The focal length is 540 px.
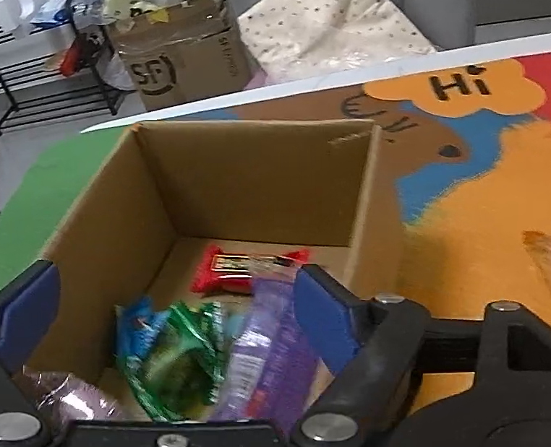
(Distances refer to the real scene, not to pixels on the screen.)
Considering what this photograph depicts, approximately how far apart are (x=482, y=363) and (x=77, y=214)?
247 mm

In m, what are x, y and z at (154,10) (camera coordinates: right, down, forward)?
(-0.369, -0.667, 1.570)

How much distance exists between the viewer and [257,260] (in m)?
0.328

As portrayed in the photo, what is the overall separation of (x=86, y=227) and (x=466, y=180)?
0.857 feet

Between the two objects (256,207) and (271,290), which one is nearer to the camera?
(271,290)

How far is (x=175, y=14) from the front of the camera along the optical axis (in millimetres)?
1587

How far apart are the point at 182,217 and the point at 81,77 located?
1891 millimetres

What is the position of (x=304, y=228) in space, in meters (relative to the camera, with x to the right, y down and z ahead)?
(0.018, 0.003, 0.347)

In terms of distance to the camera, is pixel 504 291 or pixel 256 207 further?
pixel 256 207

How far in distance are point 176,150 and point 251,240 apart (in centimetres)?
8.3

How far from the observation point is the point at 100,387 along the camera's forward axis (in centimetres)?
29.9

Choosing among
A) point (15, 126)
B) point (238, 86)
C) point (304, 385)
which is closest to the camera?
point (304, 385)

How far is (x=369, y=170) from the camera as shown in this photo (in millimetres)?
254

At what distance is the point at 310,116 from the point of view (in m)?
0.478

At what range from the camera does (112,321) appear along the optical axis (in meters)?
0.315

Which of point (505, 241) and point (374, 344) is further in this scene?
point (505, 241)

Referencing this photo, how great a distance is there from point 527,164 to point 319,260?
6.83 inches

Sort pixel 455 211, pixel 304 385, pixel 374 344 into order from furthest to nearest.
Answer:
pixel 455 211 > pixel 304 385 > pixel 374 344

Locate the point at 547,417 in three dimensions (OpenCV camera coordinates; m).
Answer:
(0.037, 0.027, 0.062)

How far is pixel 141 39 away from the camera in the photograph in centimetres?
164.7

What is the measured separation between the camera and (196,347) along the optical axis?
0.269m

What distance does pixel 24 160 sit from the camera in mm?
1965

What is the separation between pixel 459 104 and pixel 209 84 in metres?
1.452
